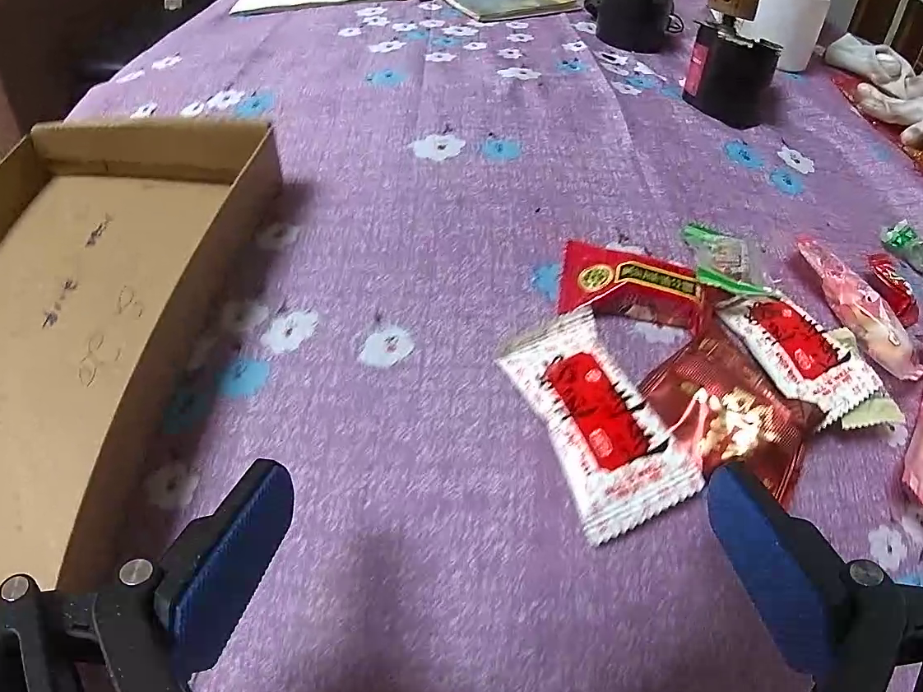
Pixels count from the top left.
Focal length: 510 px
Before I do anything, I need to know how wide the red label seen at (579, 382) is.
approximately 1.6 cm
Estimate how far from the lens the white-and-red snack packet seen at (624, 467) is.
approximately 14.2 cm
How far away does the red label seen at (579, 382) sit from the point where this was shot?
approximately 16.0 cm
